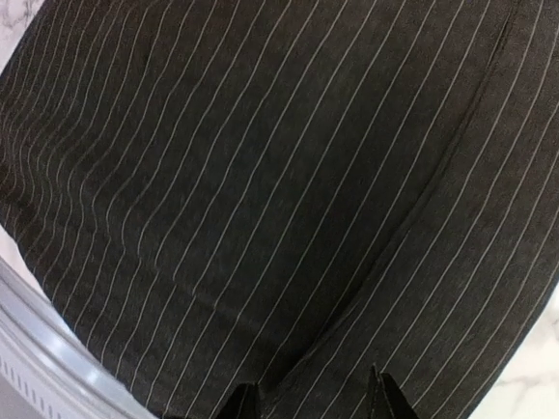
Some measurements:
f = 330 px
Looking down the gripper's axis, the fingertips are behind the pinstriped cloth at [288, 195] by 0.069 metres.
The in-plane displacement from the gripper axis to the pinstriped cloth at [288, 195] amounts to 0.006 metres to the left and 0.040 metres up.
